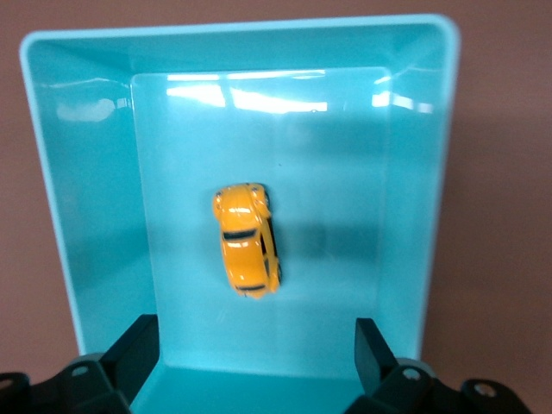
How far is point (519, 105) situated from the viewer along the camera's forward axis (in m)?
0.257

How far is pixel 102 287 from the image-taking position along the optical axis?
0.263m

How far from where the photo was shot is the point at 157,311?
13.46 inches

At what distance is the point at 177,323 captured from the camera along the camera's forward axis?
1.128 ft

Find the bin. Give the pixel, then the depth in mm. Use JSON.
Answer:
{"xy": [52, 172], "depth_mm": 215}

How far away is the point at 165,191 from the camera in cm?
30.7

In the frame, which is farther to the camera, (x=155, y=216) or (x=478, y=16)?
(x=155, y=216)

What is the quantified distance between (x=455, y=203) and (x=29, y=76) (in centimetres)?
31.9

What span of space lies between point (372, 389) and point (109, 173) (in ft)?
0.796

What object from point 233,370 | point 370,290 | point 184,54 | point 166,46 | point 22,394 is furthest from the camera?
point 233,370

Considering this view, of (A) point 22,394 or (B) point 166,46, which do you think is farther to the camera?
(B) point 166,46

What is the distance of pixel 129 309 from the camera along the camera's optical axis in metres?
0.299

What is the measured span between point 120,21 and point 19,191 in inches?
7.51

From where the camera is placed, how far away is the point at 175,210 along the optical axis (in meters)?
0.311

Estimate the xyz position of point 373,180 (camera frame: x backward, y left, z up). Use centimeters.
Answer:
(-28.2, -8.0, 2.5)

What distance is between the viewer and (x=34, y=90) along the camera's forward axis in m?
0.202

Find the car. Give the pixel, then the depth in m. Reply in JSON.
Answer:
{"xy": [247, 252], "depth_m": 0.274}

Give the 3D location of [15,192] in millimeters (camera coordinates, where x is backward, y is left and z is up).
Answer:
(-322, 256, 17)

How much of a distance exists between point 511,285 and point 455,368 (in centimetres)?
9.9
